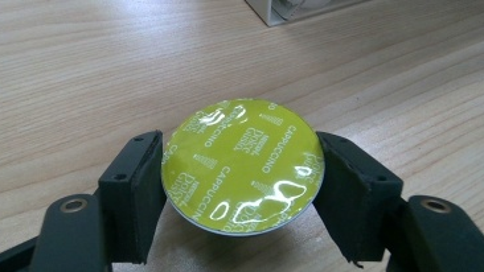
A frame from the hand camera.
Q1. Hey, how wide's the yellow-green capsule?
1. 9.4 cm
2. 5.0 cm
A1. 2.

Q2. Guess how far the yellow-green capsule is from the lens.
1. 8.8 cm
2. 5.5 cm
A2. 1.

